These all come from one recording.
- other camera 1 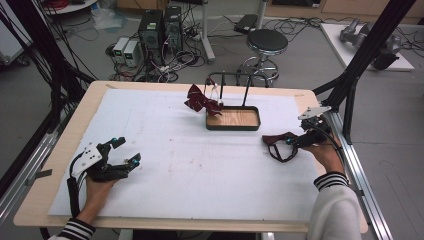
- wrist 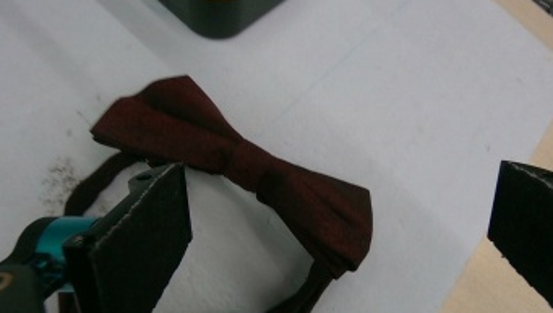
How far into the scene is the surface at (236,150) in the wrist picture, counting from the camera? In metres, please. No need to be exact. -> 0.14 meters
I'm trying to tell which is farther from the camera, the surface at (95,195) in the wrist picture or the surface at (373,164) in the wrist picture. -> The surface at (373,164) in the wrist picture
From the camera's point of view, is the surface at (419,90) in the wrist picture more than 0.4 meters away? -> No
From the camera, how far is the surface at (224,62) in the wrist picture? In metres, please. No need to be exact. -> 0.19 meters
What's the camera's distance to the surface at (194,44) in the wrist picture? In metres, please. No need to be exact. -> 0.19 meters
